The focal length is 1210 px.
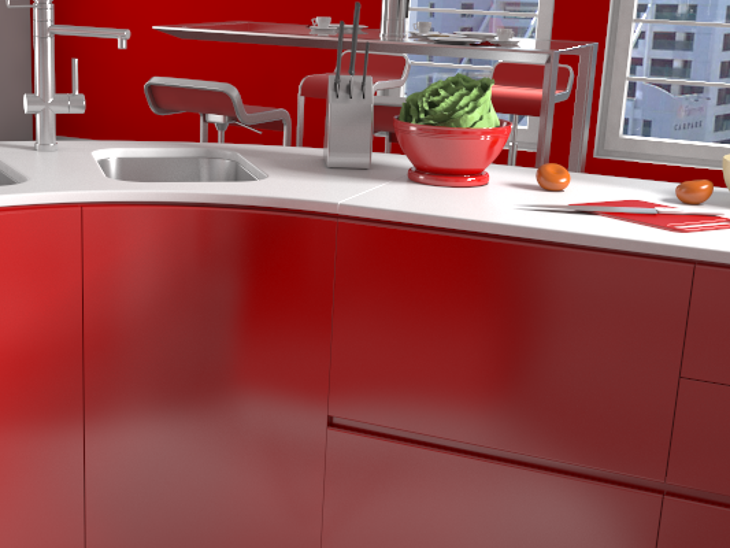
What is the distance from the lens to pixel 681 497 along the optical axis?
2.02 m

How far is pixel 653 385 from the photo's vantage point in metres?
1.99

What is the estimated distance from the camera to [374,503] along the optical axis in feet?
7.30

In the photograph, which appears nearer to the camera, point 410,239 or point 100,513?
point 410,239

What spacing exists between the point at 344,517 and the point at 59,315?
0.64m

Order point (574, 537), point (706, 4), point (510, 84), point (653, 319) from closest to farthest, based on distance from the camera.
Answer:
point (653, 319), point (574, 537), point (510, 84), point (706, 4)

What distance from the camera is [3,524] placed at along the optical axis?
218cm

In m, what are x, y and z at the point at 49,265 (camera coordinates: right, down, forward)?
(-0.56, -0.02, 2.12)

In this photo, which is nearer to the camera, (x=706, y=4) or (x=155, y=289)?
(x=155, y=289)

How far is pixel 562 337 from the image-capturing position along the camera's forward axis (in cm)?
203

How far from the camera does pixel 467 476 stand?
2.14m

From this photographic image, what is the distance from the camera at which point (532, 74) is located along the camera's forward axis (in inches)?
235

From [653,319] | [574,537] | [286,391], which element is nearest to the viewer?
[653,319]

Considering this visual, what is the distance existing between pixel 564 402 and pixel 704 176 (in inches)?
194

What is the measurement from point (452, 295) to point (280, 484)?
0.52m

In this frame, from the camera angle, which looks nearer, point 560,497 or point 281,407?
point 560,497

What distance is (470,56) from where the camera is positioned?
4712mm

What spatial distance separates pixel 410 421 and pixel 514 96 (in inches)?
146

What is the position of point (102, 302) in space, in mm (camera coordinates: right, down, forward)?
(-477, 51, 2175)

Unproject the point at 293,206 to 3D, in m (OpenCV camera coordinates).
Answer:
(-0.13, -0.12, 2.15)

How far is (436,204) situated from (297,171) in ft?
1.25

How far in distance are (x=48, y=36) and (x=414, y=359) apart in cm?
103

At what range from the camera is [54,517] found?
2.24 metres
